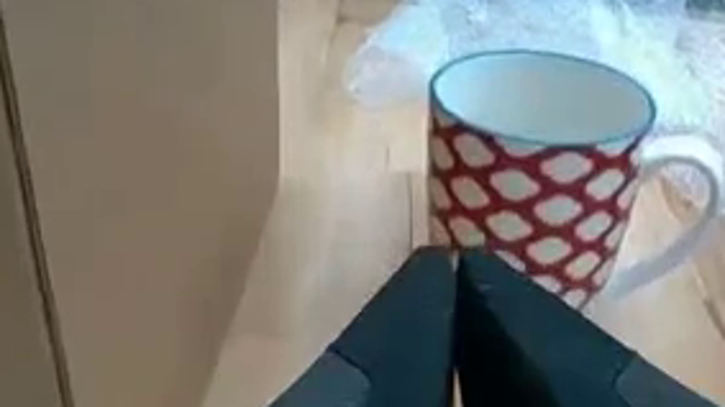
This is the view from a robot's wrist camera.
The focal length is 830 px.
Which is at less depth: the surface at (549, 198) or the surface at (477, 72)?

The surface at (549, 198).

hey which is further back, the surface at (503, 88) or the surface at (90, 111)

The surface at (503, 88).

How far does the camera sit from the surface at (680, 262)? Answer in inches. Round it.

~15 in.

How far is the surface at (11, 287) from where the picture was taken? Answer in inches. Round it.

~7 in.

Please report the distance between the lens and the surface at (280, 180). Answer in inches. Round it.

~18 in.

How far is the surface at (11, 287) from the surface at (503, 88)? Answer in inches. Round it.

~9 in.

